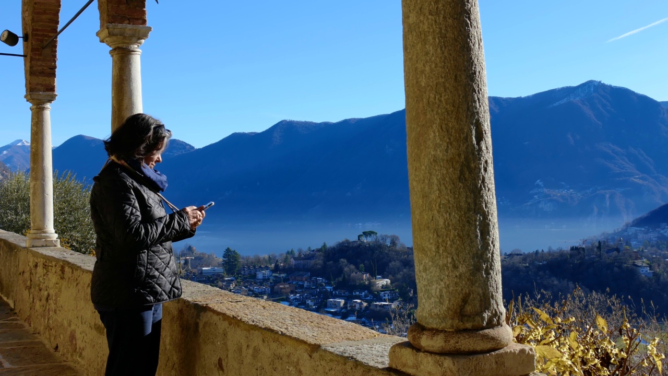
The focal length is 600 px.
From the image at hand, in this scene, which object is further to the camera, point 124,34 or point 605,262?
point 605,262

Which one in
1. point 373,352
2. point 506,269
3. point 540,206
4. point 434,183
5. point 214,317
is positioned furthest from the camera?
point 540,206

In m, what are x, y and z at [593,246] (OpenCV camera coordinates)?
(10.21, 2.29, 23.59)

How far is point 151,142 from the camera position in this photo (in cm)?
230

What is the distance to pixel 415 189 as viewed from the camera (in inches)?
65.5

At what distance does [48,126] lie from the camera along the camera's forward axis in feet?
21.6

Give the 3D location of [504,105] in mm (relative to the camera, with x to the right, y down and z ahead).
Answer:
(17194, -8294, 60562)

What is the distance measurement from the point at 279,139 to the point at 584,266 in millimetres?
61090

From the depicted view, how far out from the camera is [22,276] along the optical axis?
5.63 metres

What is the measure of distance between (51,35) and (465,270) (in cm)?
641

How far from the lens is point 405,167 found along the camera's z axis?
55156 mm

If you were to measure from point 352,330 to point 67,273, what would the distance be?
2673 millimetres

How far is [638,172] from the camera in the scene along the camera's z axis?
5347cm

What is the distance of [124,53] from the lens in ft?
13.5

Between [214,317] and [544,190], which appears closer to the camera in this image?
[214,317]

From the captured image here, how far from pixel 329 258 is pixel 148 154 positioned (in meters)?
18.5

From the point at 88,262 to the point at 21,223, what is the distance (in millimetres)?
12296

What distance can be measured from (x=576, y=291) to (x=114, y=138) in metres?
4.05

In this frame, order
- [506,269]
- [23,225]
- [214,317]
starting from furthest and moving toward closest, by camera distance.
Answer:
[506,269] → [23,225] → [214,317]

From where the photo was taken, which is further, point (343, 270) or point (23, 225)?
point (343, 270)

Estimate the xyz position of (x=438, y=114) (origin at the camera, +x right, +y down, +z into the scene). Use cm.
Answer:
(28, -20, 160)

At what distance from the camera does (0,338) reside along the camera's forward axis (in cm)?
486

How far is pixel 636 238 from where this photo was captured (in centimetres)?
3166
